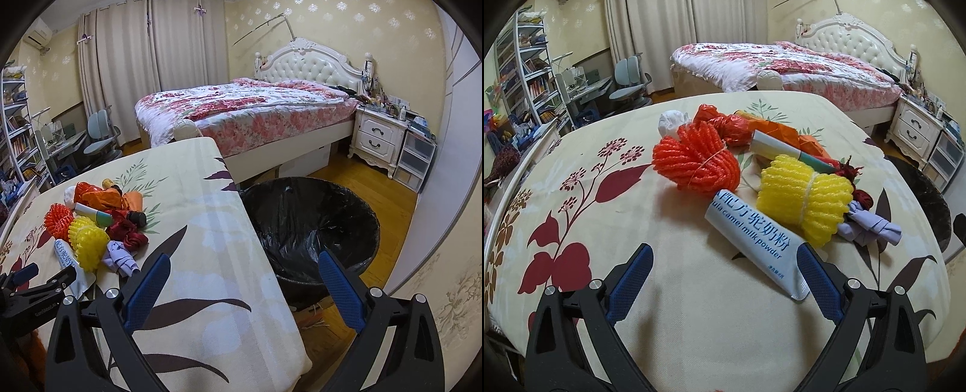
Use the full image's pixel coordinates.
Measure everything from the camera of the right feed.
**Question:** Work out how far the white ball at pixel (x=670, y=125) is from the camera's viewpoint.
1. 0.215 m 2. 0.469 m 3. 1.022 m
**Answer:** 1

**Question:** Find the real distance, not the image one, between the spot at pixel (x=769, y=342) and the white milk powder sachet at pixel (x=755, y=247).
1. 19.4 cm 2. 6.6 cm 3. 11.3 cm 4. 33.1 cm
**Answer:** 2

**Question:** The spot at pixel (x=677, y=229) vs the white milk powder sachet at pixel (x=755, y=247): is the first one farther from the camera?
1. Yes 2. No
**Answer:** 1

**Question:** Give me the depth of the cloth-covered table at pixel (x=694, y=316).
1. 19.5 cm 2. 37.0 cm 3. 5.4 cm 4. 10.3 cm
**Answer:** 4

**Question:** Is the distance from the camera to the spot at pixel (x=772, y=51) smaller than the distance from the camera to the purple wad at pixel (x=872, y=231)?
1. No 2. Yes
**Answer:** 1

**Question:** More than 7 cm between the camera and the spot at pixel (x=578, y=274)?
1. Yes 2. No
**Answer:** 1

